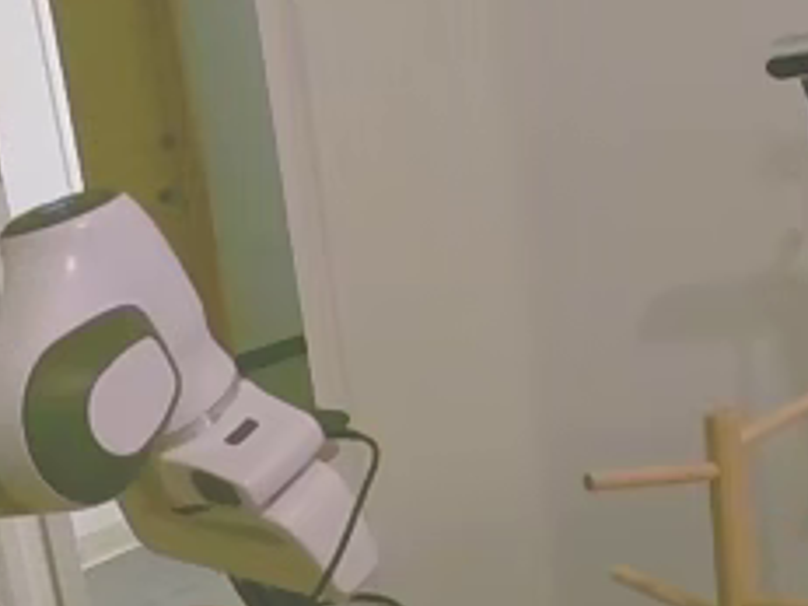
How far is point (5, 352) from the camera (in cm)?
67.7
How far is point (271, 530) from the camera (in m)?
0.794
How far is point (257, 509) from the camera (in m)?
0.763
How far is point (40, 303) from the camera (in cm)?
69.2
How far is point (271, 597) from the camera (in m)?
0.863
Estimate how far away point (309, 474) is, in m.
0.773
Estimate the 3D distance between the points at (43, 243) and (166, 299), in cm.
7.2
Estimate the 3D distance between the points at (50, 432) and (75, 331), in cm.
5.7
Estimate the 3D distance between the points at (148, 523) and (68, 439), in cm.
22.6
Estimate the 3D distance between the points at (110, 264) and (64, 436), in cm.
10.3
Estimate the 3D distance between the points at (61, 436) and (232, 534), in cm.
17.8
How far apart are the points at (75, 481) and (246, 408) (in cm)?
13.7
